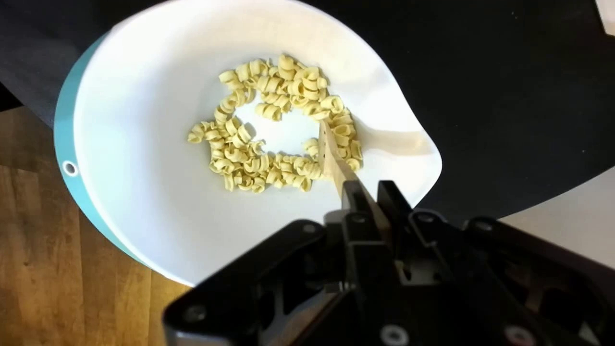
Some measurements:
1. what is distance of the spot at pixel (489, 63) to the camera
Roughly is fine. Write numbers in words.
four hundred thirteen millimetres
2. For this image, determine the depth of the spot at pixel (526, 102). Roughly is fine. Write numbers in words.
four hundred twenty-seven millimetres
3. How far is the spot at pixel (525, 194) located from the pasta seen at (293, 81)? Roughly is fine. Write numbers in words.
three hundred forty-two millimetres
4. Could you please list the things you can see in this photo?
I can see a white bowl with a teal edge, pieces of curly yellow pasta, a black gripper, a black surface and a brown wooden floor.
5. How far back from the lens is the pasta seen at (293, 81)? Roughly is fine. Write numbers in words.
three hundred sixty-one millimetres
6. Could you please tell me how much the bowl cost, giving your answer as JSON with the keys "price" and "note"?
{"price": null, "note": "The photo doesn't show what the bowl cost."}
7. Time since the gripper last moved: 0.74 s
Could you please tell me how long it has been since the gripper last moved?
It has been 0.74 s since the gripper last moved.
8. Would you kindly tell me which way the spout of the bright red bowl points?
The bowl is white rather than bright red, and its spout points to the right.
